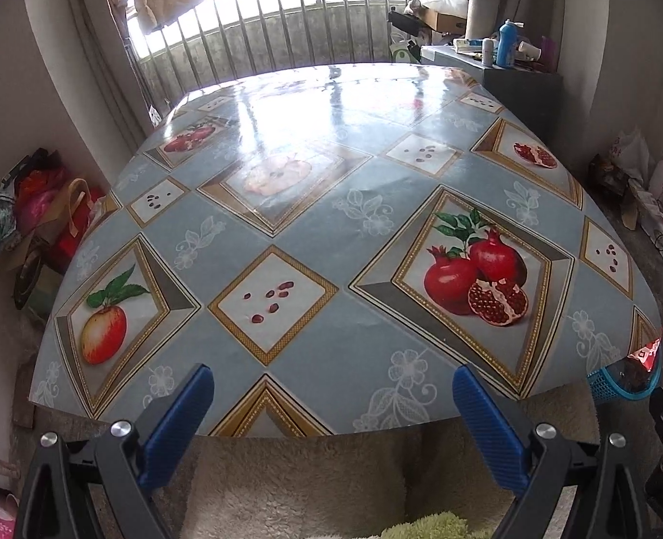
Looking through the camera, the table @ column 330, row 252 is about 212 mm away.
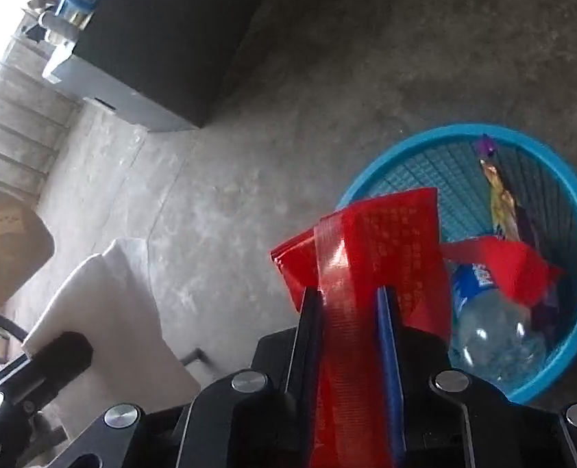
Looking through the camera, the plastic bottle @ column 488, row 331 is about 282 mm away.
